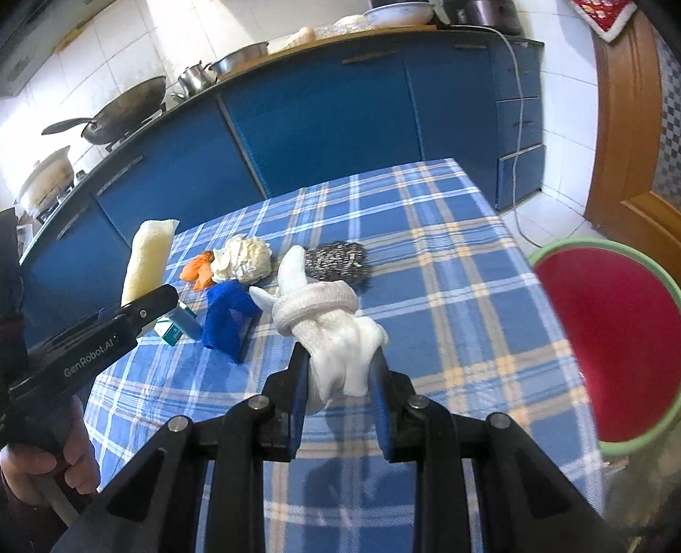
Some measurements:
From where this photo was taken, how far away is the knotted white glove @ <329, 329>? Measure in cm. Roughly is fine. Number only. 11
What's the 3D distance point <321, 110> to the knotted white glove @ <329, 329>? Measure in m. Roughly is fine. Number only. 0.61
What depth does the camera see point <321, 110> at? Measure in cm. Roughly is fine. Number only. 56
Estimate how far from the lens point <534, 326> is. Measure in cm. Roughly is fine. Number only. 16
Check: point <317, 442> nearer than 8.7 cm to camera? No.
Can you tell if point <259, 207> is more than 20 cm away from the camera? Yes.
